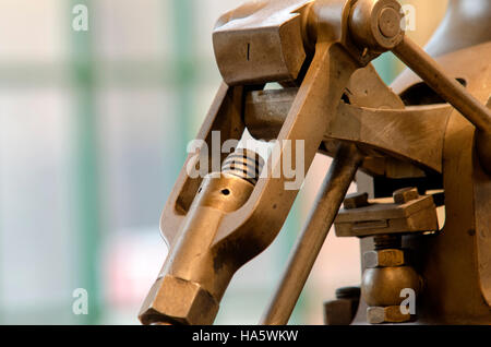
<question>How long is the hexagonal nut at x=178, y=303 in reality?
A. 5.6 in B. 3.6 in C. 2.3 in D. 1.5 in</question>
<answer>D</answer>
